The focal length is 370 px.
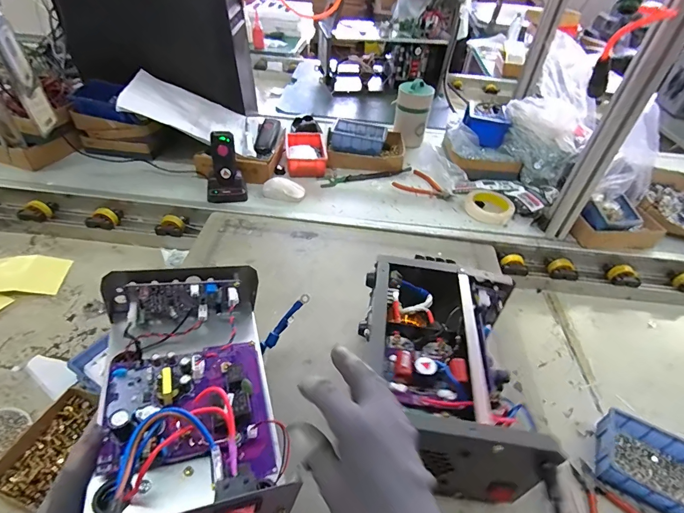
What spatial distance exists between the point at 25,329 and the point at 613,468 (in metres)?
0.941

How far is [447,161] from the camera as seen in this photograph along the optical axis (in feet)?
3.031

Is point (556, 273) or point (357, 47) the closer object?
point (556, 273)

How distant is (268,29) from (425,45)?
0.886 meters

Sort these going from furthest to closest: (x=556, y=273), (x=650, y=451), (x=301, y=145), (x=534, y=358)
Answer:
(x=301, y=145), (x=556, y=273), (x=534, y=358), (x=650, y=451)

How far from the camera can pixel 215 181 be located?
790 millimetres

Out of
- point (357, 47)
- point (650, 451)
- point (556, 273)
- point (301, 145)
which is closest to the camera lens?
point (650, 451)

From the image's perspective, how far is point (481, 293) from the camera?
1.633 ft

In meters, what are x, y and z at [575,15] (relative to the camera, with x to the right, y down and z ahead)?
(1.195, -1.231, 1.902)

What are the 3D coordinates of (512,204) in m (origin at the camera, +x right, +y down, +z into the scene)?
(0.384, -0.117, 0.841)

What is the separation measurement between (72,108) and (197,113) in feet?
0.862

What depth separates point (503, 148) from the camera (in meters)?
0.950

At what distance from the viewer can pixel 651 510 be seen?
504mm

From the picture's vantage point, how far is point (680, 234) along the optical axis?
80.6 cm

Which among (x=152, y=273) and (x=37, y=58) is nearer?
(x=152, y=273)

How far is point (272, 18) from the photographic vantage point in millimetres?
1819

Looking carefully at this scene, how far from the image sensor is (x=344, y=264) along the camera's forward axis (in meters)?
0.716

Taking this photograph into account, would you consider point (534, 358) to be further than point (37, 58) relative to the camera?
No

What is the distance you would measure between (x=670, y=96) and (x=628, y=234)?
3.568 feet

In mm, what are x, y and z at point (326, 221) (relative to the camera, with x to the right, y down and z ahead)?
(-33, -76, 801)

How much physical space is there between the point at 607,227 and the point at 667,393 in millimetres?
317

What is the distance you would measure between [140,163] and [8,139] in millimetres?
234

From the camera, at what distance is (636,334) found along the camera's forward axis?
73.1cm
